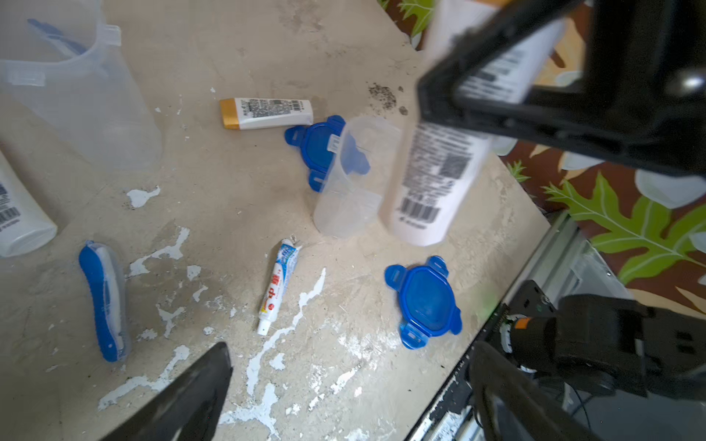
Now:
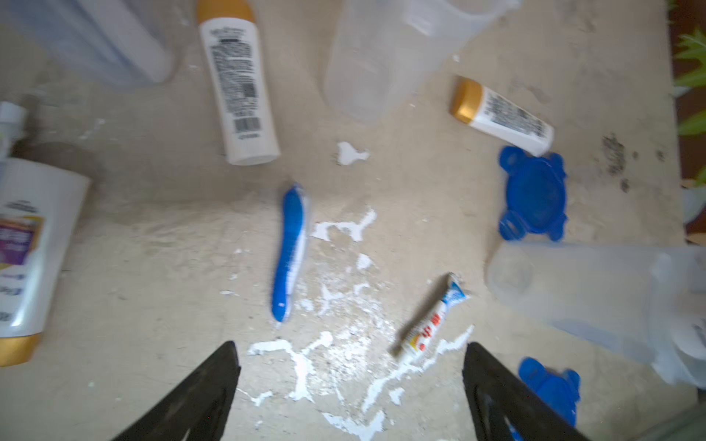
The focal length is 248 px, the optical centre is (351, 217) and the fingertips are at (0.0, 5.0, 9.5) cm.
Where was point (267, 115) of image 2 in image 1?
[28, 202]
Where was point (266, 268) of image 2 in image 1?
[89, 325]
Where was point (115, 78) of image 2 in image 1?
out of view
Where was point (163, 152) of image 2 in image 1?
out of view
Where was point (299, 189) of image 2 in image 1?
[92, 244]
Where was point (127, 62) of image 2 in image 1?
out of view
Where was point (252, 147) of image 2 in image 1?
[15, 232]
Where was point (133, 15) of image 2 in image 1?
out of view
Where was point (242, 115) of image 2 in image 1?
out of view
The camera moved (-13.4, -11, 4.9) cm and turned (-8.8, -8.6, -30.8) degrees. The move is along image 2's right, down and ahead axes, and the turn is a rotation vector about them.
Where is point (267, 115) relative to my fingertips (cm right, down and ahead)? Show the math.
Same point in image 1: (28, 202)
Lens distortion: small
With the camera's turn undone = (28, 202) rotated by (8.8, 8.6, 30.8) degrees = (149, 29)
Shift in x = 149 - 267 = -118 px
Pixels from centre = 149 - 351 = -202 px
Depth = (focal length · move right - pixels from centre · move ahead) / shift = (248 · (-13.4) - (-202) · 4.9) / (-118) = (-3323.2 - (-989.8)) / (-118) = -2333.4 / (-118) = 19.8 cm
Right of the camera ≈ -6.6 cm
Down from the camera ≈ -7.7 cm
Offset = (right, down, depth) - fingertips = (-6.6, -7.7, 19.8) - (0.0, 5.0, 9.5) = (-6.6, -12.7, 10.3) cm
Between the fingers? no
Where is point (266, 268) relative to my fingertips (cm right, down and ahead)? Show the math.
Same point in image 1: (89, 325)
Lens distortion: small
With the camera's turn undone = (89, 325) rotated by (8.8, 8.6, 30.8) degrees = (153, 156)
Shift in x = 153 - 266 = -113 px
Pixels from centre = 153 - 351 = -198 px
Depth = (focal length · move right - pixels from centre · move ahead) / shift = (248 · (-13.4) - (-198) · 4.9) / (-113) = (-3323.2 - (-970.2)) / (-113) = -2353 / (-113) = 20.8 cm
Right of the camera ≈ -7.1 cm
Down from the camera ≈ 3.9 cm
Offset = (right, down, depth) - fingertips = (-7.1, 3.9, 20.8) - (0.0, 5.0, 9.5) = (-7.1, -1.1, 11.3) cm
Between the fingers? no
